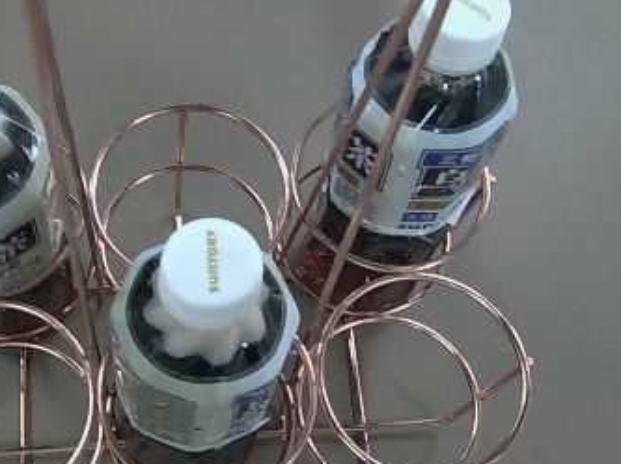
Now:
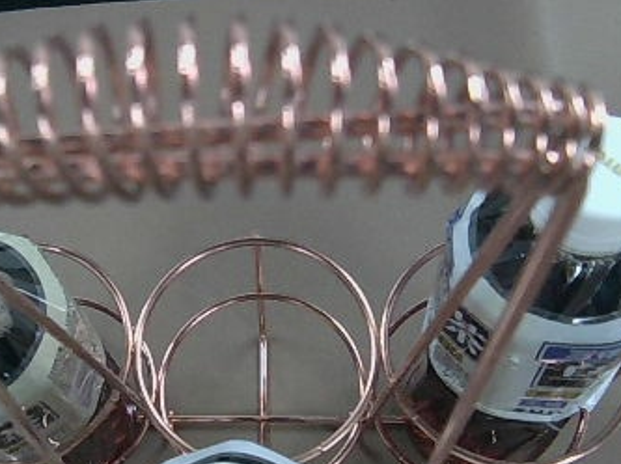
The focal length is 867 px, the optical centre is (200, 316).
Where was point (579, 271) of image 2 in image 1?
[445, 90]
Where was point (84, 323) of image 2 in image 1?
[55, 163]
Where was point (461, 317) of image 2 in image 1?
[358, 142]
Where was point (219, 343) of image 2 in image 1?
[139, 221]
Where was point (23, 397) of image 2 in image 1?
[19, 214]
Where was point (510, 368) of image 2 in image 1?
[396, 178]
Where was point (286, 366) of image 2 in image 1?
hidden
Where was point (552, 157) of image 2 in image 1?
out of view
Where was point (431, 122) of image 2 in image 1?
out of view
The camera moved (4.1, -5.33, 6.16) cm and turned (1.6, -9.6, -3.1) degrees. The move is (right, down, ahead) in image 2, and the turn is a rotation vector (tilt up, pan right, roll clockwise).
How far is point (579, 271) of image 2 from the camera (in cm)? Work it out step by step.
In image 1: (445, 90)
Lens distortion: small
Without the rotation = (445, 90) rotated by (-1.6, 9.6, 3.1) degrees = (621, 120)
Disparity in y = 120 - 271 = -151 px
Pixels from centre = 120 - 316 = -196 px
Depth = (focal length * move down - pixels from centre * move ahead) / disparity = (867 * (-5.33) - (-196) * 6.16) / (-151) = (-4621.11 - (-1207.36)) / (-151) = -3413.75 / (-151) = 22.6 cm
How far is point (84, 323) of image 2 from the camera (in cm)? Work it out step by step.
In image 1: (55, 163)
Lens distortion: small
Without the rotation = (55, 163) rotated by (-1.6, 9.6, 3.1) degrees = (210, 186)
Disparity in y = 186 - 323 = -137 px
Pixels from centre = 186 - 316 = -130 px
Depth = (focal length * move down - pixels from centre * move ahead) / disparity = (867 * (-5.33) - (-130) * 6.16) / (-137) = (-4621.11 - (-800.8)) / (-137) = -3820.31 / (-137) = 27.9 cm
